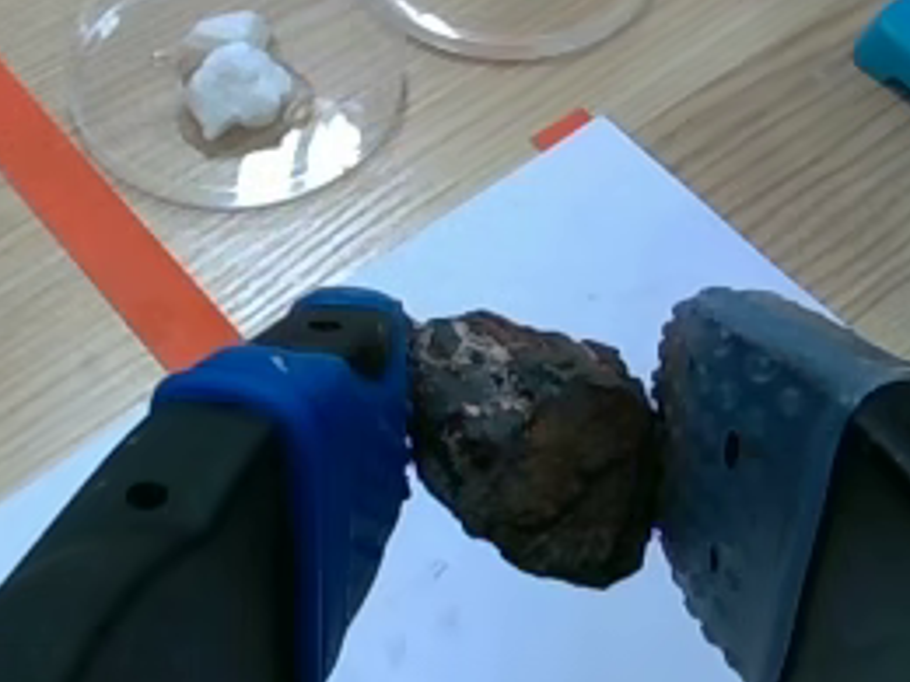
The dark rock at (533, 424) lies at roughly fourteen centimetres from the camera.
